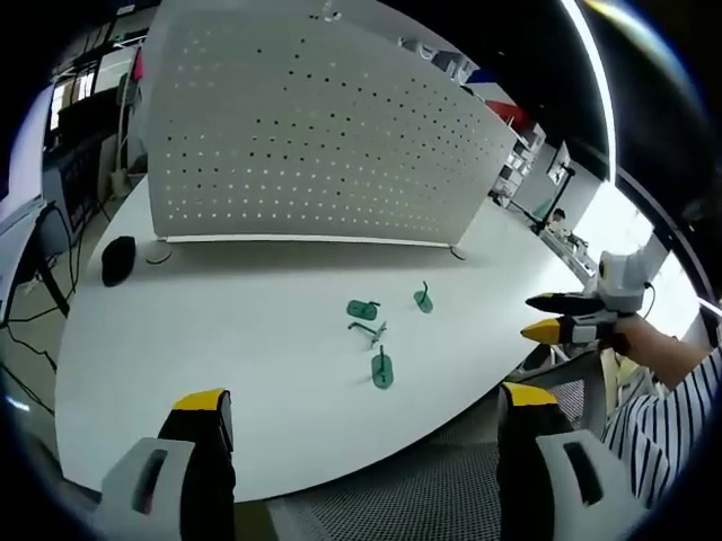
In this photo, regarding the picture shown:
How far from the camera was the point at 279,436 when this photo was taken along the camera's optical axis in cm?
18.9

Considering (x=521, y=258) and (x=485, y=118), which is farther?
(x=521, y=258)

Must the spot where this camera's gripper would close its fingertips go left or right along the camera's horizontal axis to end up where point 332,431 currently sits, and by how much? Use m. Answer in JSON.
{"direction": "left", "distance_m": 0.030}

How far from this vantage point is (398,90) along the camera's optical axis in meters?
0.284

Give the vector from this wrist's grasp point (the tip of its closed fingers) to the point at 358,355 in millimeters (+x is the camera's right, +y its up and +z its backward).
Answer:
(-4, -48, -171)

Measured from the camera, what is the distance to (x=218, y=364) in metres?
0.218

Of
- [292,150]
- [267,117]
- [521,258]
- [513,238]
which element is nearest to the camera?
[267,117]

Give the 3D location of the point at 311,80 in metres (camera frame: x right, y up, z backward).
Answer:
(-0.069, 0.268, -0.234)

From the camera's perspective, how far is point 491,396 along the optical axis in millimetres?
322

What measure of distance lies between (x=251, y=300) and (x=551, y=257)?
1720 mm

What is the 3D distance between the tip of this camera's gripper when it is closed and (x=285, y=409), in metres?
0.146

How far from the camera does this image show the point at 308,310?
0.322 metres

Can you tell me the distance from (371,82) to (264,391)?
16.82 inches

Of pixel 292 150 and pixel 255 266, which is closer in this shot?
pixel 292 150

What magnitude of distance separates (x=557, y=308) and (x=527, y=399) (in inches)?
11.52

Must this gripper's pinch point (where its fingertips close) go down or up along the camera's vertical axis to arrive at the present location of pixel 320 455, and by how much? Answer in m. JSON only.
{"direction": "down", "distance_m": 0.126}

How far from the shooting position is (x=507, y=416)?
70 millimetres

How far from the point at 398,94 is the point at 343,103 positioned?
92 mm

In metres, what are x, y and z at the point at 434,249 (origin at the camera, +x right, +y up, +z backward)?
(0.184, 0.075, -0.593)

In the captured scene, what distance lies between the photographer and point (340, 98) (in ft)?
0.884

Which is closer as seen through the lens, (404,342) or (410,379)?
(410,379)

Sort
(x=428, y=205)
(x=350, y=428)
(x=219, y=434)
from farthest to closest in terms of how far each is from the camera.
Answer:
(x=428, y=205) > (x=350, y=428) > (x=219, y=434)

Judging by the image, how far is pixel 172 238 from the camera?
0.307m

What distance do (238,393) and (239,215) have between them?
27.2 centimetres

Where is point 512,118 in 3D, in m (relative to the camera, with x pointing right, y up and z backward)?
(2.580, 2.765, -2.818)

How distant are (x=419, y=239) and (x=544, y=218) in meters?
1.953

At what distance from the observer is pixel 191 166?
24.7 cm
